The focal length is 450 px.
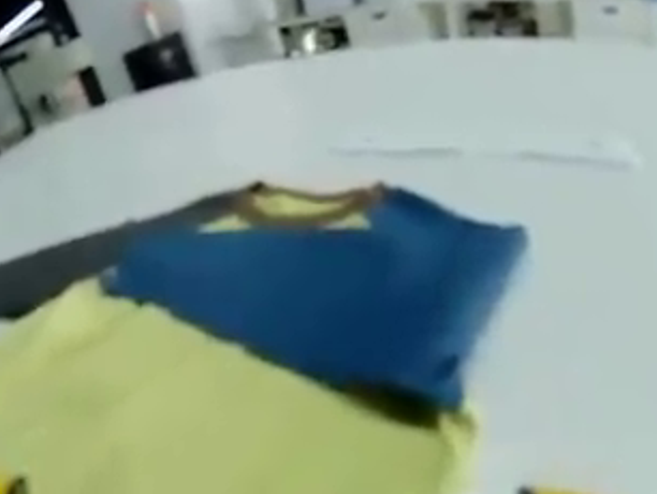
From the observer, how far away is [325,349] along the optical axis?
9.08 inches

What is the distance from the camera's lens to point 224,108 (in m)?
0.768

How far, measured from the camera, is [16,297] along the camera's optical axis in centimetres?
37.1

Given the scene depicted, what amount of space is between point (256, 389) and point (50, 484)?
12.6 cm

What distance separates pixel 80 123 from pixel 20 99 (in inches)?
197.89

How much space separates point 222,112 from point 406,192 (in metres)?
0.508

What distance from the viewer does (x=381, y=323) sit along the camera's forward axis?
23.3 centimetres

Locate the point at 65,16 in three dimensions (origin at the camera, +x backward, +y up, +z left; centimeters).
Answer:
(-257.0, 174.7, 183.2)

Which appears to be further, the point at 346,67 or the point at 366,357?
the point at 346,67

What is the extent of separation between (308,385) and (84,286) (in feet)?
0.766

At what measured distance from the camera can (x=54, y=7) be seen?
254.9 centimetres

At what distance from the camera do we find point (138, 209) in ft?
1.557

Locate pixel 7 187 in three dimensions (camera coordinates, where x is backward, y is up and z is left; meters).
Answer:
(-0.811, 0.146, 0.702)

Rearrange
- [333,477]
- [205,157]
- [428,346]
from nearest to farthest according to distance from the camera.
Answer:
[333,477], [428,346], [205,157]

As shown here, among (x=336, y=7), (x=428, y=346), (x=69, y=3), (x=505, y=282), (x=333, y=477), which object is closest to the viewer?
(x=333, y=477)

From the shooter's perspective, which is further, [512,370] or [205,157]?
[205,157]

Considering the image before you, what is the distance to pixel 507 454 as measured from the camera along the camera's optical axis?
0.168 metres

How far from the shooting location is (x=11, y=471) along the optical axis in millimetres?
188

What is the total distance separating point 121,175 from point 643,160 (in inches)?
25.73

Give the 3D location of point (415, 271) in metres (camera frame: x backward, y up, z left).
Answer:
(-0.267, -0.014, -0.052)

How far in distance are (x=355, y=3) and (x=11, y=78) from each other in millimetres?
4945

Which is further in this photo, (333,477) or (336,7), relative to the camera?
(336,7)

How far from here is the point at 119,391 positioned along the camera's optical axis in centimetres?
23.1
